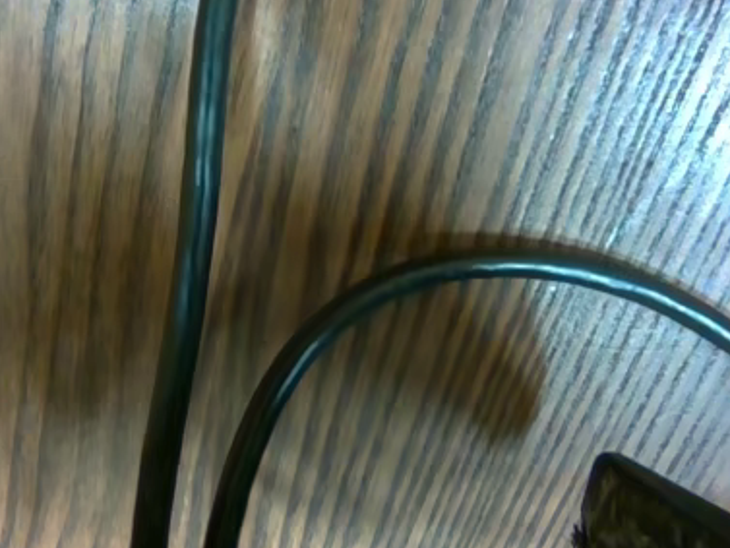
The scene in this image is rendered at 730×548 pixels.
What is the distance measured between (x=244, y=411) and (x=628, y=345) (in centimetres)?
6.4

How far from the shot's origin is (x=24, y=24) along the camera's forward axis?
78mm

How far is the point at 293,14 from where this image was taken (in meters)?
0.081

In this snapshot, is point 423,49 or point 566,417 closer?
point 423,49

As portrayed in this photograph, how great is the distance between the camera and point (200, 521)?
0.120 metres

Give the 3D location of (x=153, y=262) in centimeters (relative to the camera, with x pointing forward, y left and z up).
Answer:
(9.5, 3.3, 0.2)

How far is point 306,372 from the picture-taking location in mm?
106

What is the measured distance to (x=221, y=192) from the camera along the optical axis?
0.091m

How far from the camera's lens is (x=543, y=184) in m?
0.095

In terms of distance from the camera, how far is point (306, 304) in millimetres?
100

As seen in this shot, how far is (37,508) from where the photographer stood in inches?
4.54

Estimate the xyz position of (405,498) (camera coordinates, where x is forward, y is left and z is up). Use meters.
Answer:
(0.120, -0.007, -0.042)

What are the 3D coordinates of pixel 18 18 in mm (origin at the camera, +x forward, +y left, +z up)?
(77, 46, 34)

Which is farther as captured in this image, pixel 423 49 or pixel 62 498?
pixel 62 498

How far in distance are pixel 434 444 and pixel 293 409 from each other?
0.026m

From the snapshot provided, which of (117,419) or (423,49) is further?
(117,419)

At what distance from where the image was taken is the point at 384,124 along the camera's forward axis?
0.292 ft

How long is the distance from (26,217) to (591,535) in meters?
0.097

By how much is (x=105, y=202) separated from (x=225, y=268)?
0.021m

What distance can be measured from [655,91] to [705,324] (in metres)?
0.039

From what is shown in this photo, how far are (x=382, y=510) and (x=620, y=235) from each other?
0.065 meters
